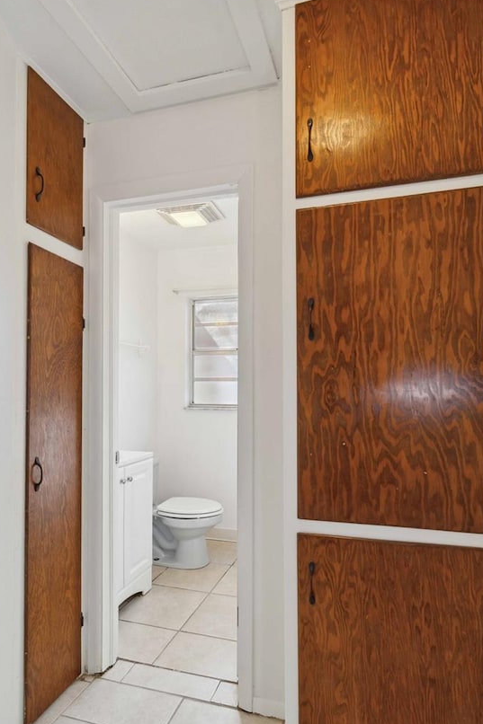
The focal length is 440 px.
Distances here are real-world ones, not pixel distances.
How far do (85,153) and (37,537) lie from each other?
1.73 m

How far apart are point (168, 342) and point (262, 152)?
8.13 feet

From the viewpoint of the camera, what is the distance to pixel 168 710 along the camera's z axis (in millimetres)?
1738

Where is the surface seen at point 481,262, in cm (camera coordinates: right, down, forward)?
(68, -28, 127)

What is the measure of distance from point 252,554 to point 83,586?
0.86m

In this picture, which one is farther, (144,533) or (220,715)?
(144,533)

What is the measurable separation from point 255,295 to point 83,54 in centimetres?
111

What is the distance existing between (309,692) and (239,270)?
154cm

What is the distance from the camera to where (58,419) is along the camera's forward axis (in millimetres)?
1895

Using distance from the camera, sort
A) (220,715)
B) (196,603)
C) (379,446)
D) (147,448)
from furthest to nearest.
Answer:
(147,448) → (196,603) → (220,715) → (379,446)

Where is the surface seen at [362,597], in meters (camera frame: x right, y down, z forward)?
(0.37, 0.73, 1.31)

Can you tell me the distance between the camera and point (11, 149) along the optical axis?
169 centimetres

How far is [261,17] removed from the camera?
1584 mm

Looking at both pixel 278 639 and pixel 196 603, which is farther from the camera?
pixel 196 603

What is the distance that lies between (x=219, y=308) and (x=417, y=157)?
2.86 m

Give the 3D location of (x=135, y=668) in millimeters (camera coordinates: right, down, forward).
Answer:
(-502, 1455, 2015)

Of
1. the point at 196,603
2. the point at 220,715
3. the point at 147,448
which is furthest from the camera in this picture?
the point at 147,448

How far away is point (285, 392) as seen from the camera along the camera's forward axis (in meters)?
1.43

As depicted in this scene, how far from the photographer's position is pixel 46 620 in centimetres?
175

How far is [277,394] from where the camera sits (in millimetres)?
1789

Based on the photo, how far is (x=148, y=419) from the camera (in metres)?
3.91

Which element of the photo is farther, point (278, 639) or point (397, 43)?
point (278, 639)

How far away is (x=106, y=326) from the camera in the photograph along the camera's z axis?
210cm
